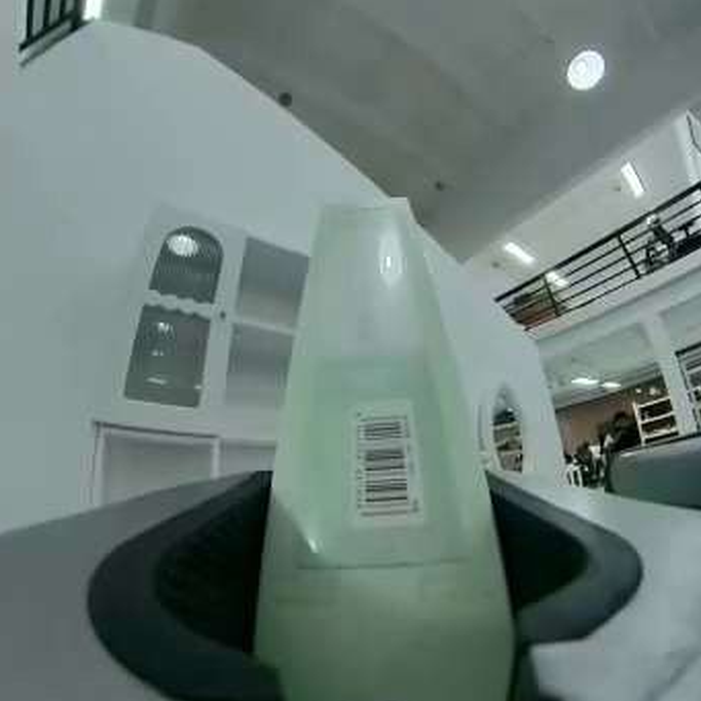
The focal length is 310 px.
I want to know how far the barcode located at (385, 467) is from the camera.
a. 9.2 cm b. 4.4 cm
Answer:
a
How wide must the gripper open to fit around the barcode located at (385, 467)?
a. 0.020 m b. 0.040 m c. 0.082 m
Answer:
a
